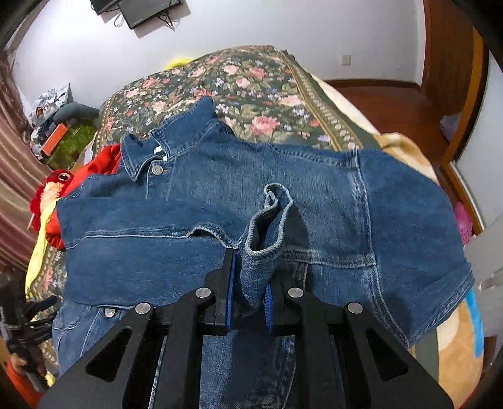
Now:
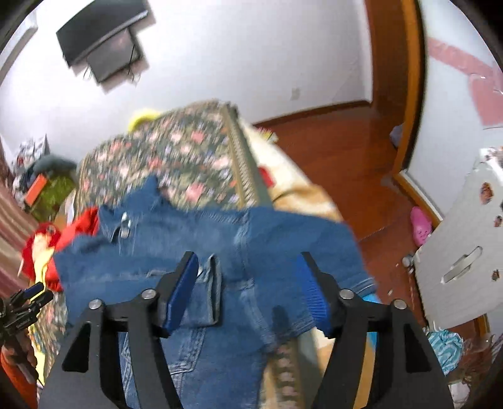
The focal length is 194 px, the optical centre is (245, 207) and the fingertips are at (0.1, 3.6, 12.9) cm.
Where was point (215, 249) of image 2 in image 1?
[314, 199]
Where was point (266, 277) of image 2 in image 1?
[390, 252]
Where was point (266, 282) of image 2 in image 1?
[391, 259]
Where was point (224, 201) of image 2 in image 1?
[312, 139]
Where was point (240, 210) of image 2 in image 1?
[340, 152]
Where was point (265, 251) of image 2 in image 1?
[388, 212]
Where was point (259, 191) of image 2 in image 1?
[358, 134]
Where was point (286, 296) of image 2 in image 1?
[416, 280]
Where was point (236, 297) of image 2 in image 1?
[354, 279]
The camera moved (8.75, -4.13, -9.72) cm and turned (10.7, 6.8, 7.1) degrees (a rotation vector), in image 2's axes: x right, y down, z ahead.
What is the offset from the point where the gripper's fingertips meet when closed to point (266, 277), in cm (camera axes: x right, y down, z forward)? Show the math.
Same point in image 1: (390, 252)
Lens distortion: too large to triangulate
Depth ≈ 23.0 cm
Right of the camera ≈ 2.6 cm
Down from the camera ≈ 8.7 cm
From the fingertips = (right, down, depth) - fingertips = (2.6, 8.7, 23.0) - (0.1, 3.6, 12.9) = (2.5, 5.1, 10.1) cm
Between the fingers? no
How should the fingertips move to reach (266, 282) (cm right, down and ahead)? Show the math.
Same point in image 1: (391, 259)
Lens distortion: too large to triangulate
Depth ≈ 22.6 cm
Right of the camera ≈ 2.6 cm
Down from the camera ≈ 9.3 cm
From the fingertips = (right, down, depth) - fingertips = (2.6, 9.3, 22.6) - (0.1, 3.6, 12.9) = (2.5, 5.7, 9.7) cm
Between the fingers? no
